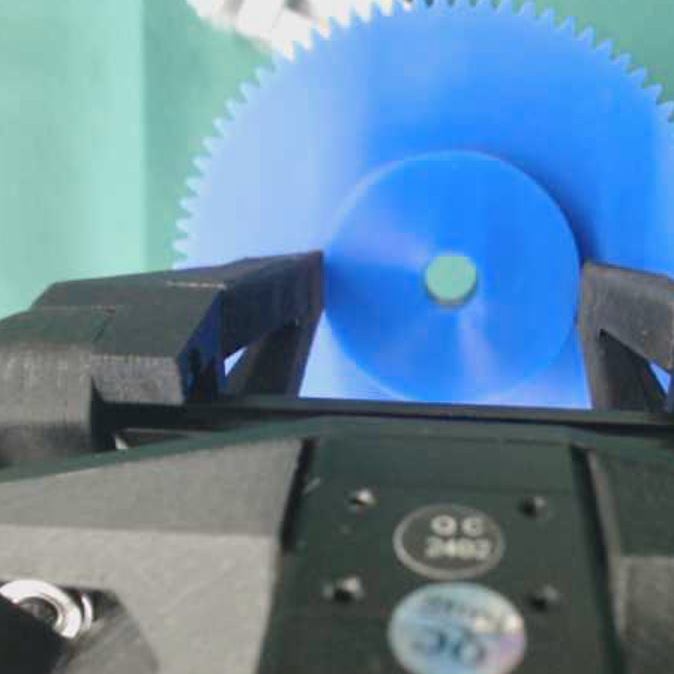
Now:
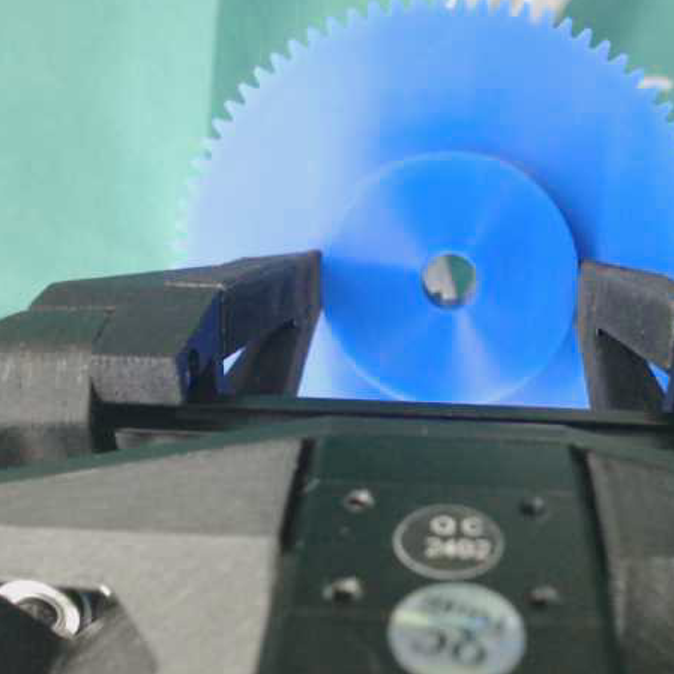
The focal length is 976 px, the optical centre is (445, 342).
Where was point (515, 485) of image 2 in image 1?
moved
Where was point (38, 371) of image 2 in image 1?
moved
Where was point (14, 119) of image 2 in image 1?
out of view
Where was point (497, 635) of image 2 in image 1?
moved
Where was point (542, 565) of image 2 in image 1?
on the gripper
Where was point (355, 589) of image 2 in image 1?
on the gripper
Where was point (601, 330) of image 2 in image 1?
moved
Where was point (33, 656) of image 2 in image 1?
on the gripper
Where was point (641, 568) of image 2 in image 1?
moved
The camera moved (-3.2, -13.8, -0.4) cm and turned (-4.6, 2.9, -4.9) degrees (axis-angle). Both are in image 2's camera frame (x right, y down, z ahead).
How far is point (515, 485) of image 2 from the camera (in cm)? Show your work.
Match in image 1: it moved, so can't triangulate
Depth ≈ 9.1 cm
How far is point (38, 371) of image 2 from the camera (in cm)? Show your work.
Match in image 1: it moved, so can't triangulate
Depth ≈ 11.4 cm
